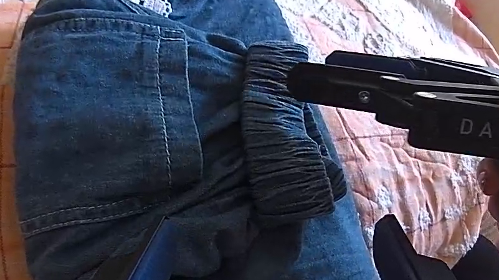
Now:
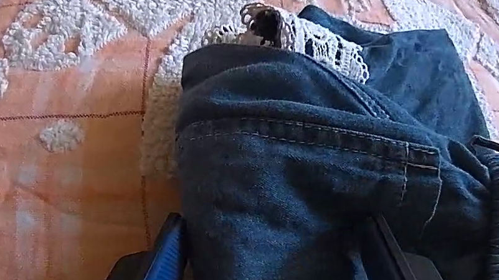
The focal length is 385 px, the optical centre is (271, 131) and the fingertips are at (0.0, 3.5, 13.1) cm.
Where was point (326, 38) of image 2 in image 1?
out of view
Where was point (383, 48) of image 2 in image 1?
out of view
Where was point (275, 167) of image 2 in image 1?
[65, 45]
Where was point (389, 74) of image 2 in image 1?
[199, 15]
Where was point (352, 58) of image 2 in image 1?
out of view
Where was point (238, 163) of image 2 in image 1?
[44, 48]
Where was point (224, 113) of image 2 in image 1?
[40, 22]
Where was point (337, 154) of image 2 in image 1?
[107, 32]
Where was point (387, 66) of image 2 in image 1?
[196, 8]
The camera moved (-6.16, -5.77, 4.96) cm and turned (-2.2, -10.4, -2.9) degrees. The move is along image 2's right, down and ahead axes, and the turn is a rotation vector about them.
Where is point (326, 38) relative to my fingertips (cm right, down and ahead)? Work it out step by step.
In image 1: out of view, so can't triangulate
Estimated depth: about 16.4 cm
Right of the camera = (x - centre x) * depth / focal length = (326 - 271) * 16.4 / 385 = 2.3 cm
Down from the camera = (y - centre y) * depth / focal length = (38 - 131) * 16.4 / 385 = -4.0 cm
From the fingertips = (right, down, depth) - fingertips = (2.3, -4.0, 16.4) - (0.0, 3.5, 13.1) = (2.3, -7.5, 3.3) cm
Would closing now pinch that exact spot? no
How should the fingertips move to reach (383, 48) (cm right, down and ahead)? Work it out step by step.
In image 1: out of view, so can't triangulate
Estimated depth: about 19.2 cm
Right of the camera: about 5.9 cm
Down from the camera: about -4.3 cm
From the fingertips = (right, down, depth) - fingertips = (5.9, -4.3, 19.2) - (0.0, 3.5, 13.1) = (5.9, -7.8, 6.1) cm
Would closing now pinch that exact spot? no
